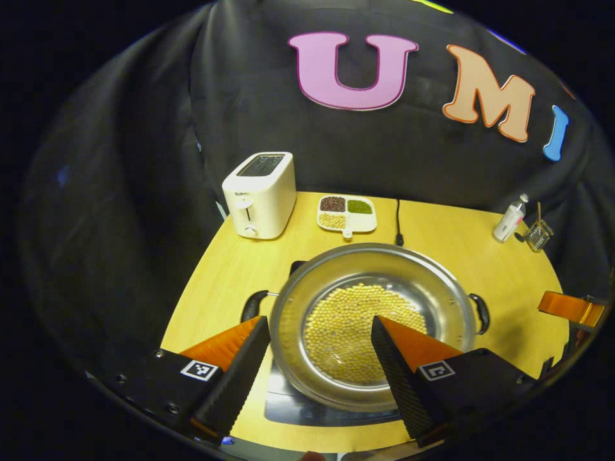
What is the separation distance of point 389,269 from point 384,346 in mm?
226

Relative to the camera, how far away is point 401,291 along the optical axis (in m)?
0.30

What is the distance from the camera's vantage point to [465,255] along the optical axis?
16.43 inches

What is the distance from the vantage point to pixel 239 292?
36.6 cm

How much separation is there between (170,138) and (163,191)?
0.19 meters

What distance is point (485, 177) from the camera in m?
0.44

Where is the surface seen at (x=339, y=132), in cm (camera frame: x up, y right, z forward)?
(29.4, 7.9, 47.8)

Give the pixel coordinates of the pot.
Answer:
[371,320]

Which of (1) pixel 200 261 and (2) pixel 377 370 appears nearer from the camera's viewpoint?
(2) pixel 377 370

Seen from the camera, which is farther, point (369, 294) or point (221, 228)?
point (221, 228)

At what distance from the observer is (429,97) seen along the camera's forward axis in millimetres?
325

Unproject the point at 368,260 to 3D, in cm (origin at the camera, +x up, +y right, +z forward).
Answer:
(-5.3, 9.5, 30.9)

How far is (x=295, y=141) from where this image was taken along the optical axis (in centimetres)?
52.7

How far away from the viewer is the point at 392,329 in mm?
108

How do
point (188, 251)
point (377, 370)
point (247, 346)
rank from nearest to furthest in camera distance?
point (247, 346) → point (377, 370) → point (188, 251)

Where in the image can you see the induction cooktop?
[295, 410]

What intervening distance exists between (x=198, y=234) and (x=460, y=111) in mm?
982

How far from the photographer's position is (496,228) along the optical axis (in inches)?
17.21

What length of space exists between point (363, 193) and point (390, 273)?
1.205 feet
